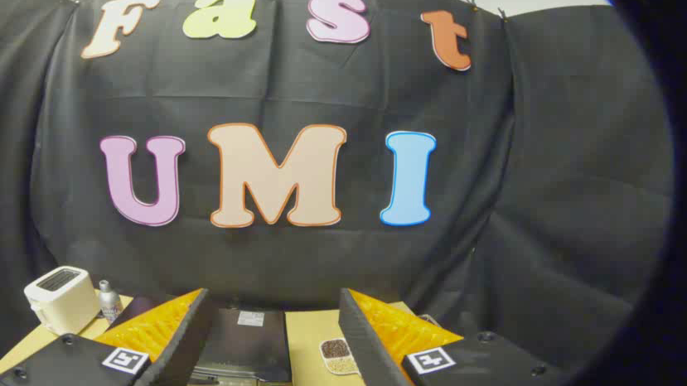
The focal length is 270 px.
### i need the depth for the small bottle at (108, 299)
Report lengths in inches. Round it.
That's 16in.

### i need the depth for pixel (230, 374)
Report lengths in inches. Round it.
That's 12in.

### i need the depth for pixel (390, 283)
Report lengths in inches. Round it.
That's 33in.

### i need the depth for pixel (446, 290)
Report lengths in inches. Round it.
That's 37in.

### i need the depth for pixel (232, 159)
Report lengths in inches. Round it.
That's 26in.

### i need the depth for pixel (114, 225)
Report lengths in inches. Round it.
That's 24in.

